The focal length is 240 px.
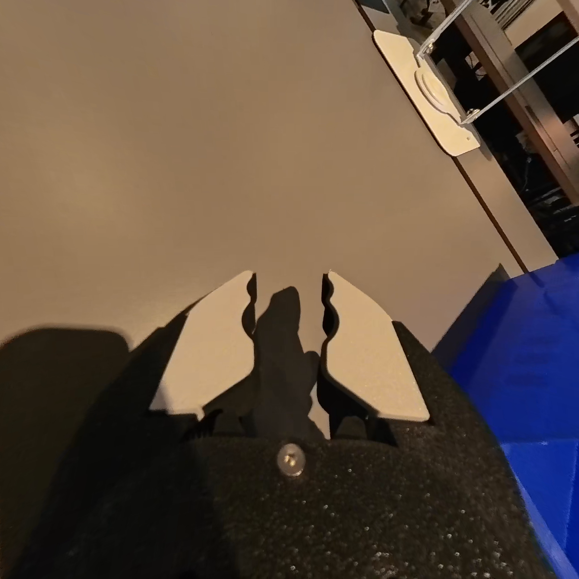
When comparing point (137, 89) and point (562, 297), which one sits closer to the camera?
point (137, 89)

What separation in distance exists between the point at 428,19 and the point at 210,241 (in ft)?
16.42

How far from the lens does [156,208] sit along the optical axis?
14.6cm

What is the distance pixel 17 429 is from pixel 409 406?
143mm

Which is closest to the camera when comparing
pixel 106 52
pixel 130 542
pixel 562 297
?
pixel 130 542

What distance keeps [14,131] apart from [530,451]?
1.507ft

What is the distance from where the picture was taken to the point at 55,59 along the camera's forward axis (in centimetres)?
14.4

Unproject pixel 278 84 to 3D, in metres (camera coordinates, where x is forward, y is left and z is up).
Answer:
(0.232, 0.011, 0.196)

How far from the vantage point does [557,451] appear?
0.846 ft

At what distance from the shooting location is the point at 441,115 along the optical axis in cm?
39.0

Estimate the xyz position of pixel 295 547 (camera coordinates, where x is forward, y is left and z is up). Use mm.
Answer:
(38, -1, -41)

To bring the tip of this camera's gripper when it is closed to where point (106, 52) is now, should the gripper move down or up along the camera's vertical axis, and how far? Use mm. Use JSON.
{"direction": "up", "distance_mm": 146}

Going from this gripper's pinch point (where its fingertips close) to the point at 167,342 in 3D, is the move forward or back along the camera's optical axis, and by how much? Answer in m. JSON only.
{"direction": "back", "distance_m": 0.064}

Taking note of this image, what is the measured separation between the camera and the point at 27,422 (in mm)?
97

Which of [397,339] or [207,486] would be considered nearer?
[207,486]

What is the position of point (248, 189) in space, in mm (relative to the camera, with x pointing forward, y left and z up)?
(180, 30, 74)

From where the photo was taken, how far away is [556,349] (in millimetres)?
154

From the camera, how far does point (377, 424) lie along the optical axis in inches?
2.46

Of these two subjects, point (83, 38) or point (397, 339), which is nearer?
point (397, 339)

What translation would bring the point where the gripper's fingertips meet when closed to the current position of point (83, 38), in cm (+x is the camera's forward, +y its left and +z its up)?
(1.2, 13.1, 15.0)

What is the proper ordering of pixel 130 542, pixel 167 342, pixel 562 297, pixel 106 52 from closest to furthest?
pixel 130 542
pixel 167 342
pixel 106 52
pixel 562 297

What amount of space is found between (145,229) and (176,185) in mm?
37

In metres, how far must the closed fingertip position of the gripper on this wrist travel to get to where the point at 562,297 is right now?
0.23

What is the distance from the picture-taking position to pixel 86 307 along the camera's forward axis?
116 millimetres

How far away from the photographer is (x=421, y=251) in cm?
25.9

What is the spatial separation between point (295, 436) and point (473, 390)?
0.13 meters

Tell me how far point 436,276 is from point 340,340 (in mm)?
226
